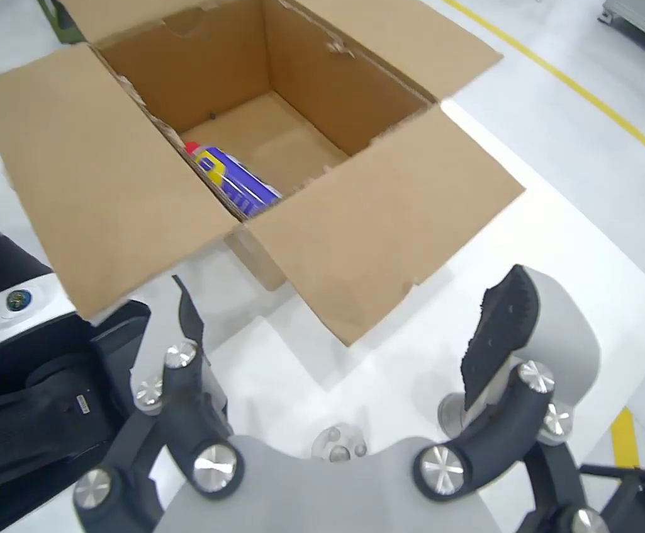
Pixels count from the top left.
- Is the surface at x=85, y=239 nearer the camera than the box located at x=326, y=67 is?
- Yes.
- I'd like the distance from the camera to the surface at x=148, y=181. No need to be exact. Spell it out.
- Twenty-four centimetres.
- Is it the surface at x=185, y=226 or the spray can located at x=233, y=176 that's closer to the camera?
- The surface at x=185, y=226.
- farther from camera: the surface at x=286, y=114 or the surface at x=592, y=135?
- The surface at x=592, y=135.
